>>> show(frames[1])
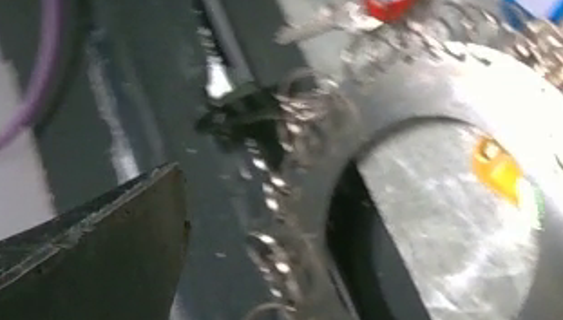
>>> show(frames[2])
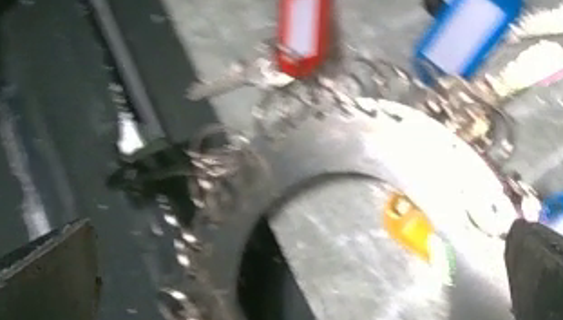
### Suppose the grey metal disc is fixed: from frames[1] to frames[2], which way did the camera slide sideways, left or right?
right

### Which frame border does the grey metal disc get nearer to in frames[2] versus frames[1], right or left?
left

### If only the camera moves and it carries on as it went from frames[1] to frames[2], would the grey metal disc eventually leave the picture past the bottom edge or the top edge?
the bottom edge

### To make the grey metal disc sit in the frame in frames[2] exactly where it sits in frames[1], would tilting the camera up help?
no

